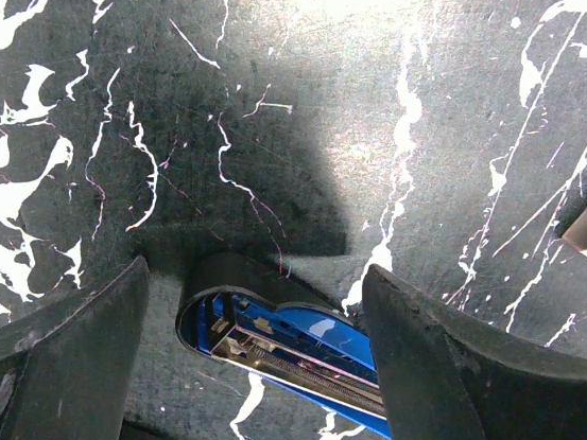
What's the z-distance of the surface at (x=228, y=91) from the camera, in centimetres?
Maybe 12.5 cm.

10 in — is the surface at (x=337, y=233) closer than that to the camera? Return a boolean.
true

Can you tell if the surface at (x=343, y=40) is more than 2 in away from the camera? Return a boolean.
true

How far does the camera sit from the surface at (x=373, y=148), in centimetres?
14.3 cm or so.

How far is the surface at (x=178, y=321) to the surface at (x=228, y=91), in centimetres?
Best guess: 6.9 cm.

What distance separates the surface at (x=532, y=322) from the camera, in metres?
Depth: 0.202 m.

